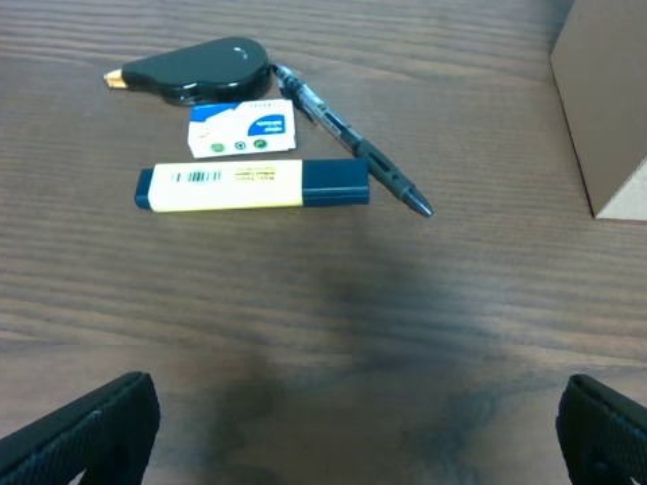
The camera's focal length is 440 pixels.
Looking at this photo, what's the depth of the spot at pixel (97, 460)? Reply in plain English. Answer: The spot at pixel (97, 460) appears at a camera distance of 3.1 inches.
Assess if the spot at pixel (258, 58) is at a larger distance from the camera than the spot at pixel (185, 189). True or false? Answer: True
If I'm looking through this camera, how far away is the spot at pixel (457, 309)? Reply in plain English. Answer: The depth of the spot at pixel (457, 309) is 7.7 inches.
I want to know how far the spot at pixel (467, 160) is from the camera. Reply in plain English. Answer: The camera depth at the spot at pixel (467, 160) is 9.5 inches.
